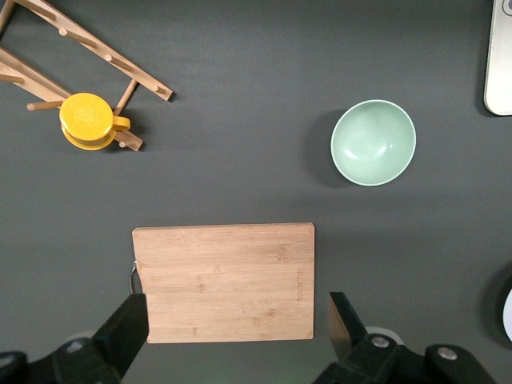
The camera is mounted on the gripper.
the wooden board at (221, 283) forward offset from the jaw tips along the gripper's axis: 0.41 m
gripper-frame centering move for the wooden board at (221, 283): left by 0.06 m, then down by 0.14 m
